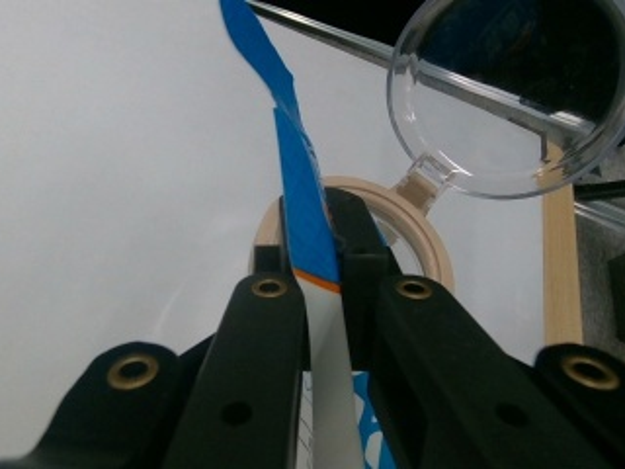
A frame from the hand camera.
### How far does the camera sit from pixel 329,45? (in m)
That's 0.379 m.

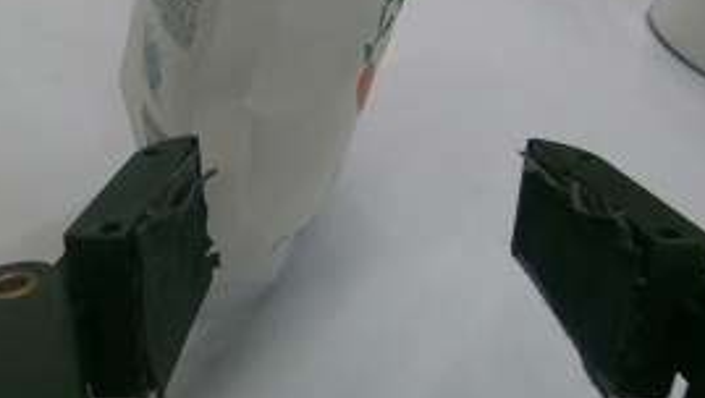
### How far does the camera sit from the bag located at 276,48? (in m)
That's 0.098 m.

